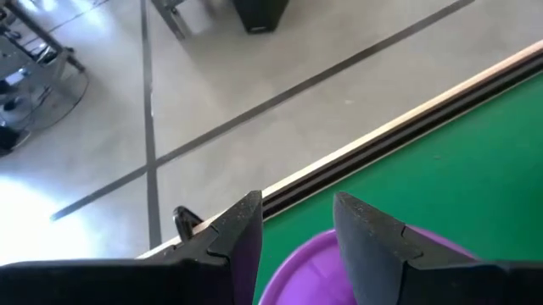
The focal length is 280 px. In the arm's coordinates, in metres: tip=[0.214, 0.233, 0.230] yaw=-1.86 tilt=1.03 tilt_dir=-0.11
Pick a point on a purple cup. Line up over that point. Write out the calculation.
Purple cup: at (321, 273)
Where the gripper would land: (351, 303)
Gap right in the picture ≈ -0.015 m
Gap up in the picture ≈ 0.008 m
Picture right, in the arm's axes = (cos(yaw), sin(yaw)) = (cos(-1.86), sin(-1.86)) = (-0.285, -0.958)
Picture up, in the arm's axes = (-sin(yaw), cos(yaw)) = (0.958, -0.285)
Move = gap right · picture right + gap up · picture up = -0.015 · (-0.285, -0.958) + 0.008 · (0.958, -0.285) = (0.012, 0.012) m
New position = tip + move = (0.214, 0.233) + (0.012, 0.012) = (0.226, 0.245) m
Distance to move = √(0.012² + 0.012²) = 0.017 m
Already lined up (within 0.02 m)? 0.017 < 0.02, so yes
